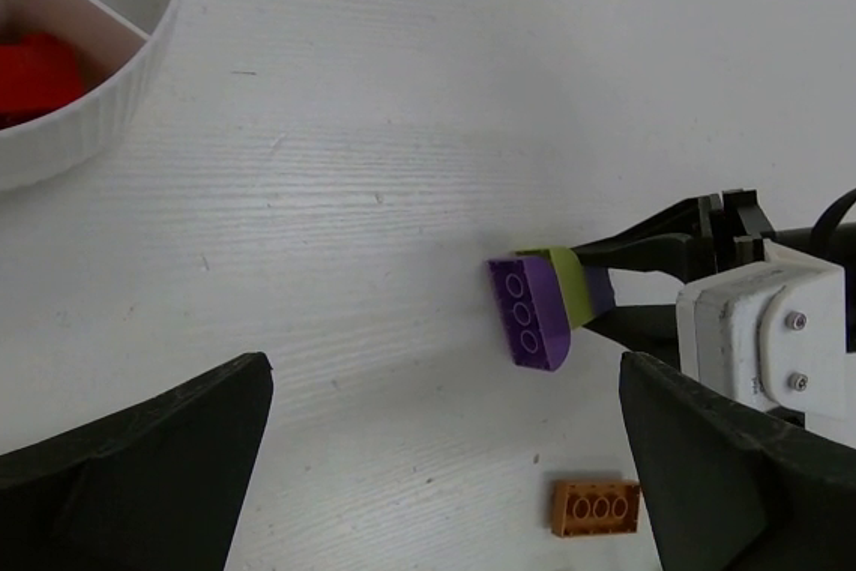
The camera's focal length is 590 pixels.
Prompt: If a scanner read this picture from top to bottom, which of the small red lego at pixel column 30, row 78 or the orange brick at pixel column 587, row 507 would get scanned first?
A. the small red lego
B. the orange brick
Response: A.

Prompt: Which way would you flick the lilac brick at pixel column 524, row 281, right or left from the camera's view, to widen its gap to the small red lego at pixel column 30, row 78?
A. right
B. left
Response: A.

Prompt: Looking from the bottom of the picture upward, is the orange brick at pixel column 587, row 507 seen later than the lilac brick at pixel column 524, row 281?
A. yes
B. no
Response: B.

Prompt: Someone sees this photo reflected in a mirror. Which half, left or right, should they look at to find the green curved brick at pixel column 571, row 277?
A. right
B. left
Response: B.

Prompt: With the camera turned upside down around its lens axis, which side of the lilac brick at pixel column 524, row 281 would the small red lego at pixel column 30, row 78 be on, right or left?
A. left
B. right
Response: B.

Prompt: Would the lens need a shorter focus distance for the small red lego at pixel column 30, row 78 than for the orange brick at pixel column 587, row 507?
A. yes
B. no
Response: A.

